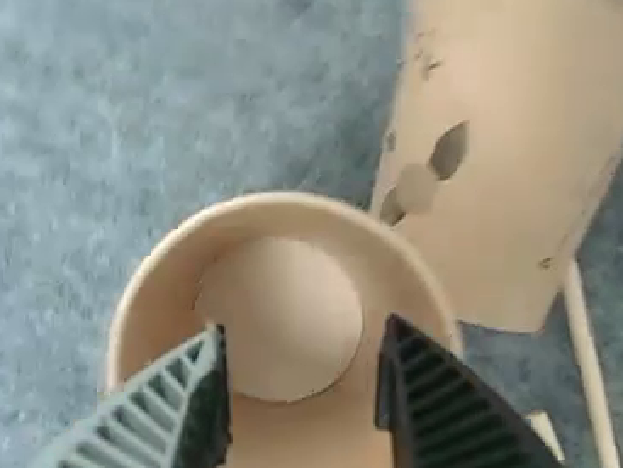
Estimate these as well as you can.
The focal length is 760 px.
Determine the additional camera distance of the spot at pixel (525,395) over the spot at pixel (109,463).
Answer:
About 14.6 centimetres.
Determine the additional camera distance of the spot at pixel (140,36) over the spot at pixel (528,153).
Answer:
About 5.7 centimetres.
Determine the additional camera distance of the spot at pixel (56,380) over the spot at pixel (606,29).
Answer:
About 6.5 centimetres.
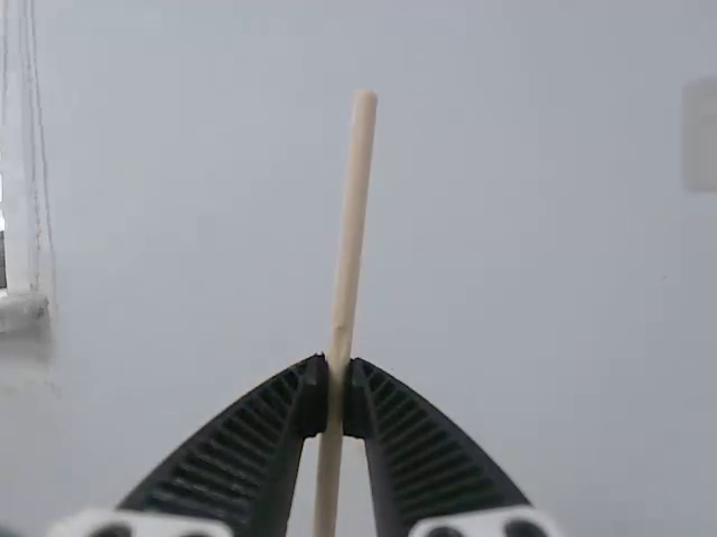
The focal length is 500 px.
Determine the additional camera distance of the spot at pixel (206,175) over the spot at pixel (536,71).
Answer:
About 10.2 centimetres.
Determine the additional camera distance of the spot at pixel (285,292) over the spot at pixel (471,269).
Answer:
About 5.6 centimetres.
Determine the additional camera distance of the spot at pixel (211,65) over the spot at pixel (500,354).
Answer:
About 7.3 centimetres.
